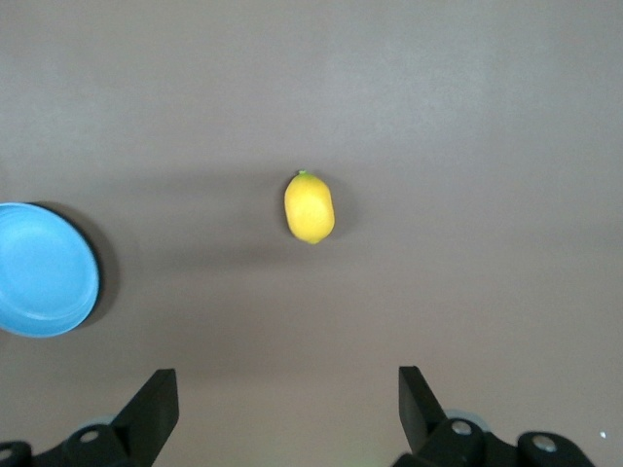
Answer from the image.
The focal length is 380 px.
What depth does the camera see the surface at [147, 146] at? (Unit: meters)

0.495 m

depth of the surface at [269, 184]
(Unit: meters)

0.503 m

Does the surface at [10, 316] lie farther from the camera than the surface at [51, 60]?

yes

How much distance separates the camera from the surface at [95, 335]? (Unit: meters)

0.568 m

What's the camera depth reading for the surface at [16, 401]? (Unit: meters)

0.603 m

Camera-to-surface at [322, 256] range? (Unit: meters)

0.525 m

